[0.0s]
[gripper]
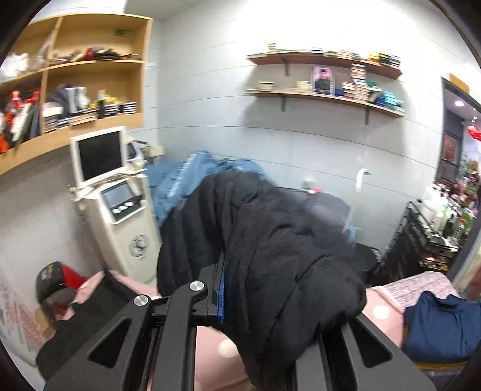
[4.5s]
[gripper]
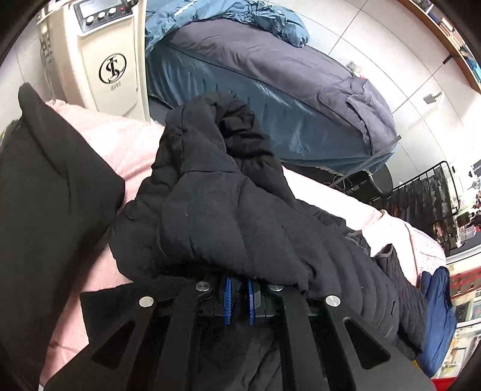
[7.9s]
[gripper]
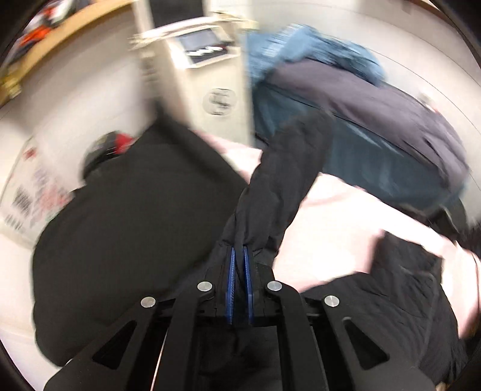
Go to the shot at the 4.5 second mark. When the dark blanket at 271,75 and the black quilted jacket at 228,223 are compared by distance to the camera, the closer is the black quilted jacket.
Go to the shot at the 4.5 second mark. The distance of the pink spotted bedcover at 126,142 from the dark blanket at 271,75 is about 0.592m.
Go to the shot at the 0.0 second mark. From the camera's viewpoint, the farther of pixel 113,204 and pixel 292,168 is pixel 292,168.
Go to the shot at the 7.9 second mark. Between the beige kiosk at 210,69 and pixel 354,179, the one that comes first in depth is the beige kiosk at 210,69.
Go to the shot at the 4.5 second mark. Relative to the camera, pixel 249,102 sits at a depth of 0.748m.
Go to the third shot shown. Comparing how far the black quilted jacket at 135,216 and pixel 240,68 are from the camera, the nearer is the black quilted jacket at 135,216.
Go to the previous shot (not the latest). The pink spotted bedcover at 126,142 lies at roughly 0.280m from the camera.
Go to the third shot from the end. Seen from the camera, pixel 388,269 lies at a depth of 1.052m.
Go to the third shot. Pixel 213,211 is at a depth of 0.253m.
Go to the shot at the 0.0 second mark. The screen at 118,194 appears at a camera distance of 0.868m.
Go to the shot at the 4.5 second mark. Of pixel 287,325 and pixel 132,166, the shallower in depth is pixel 287,325.
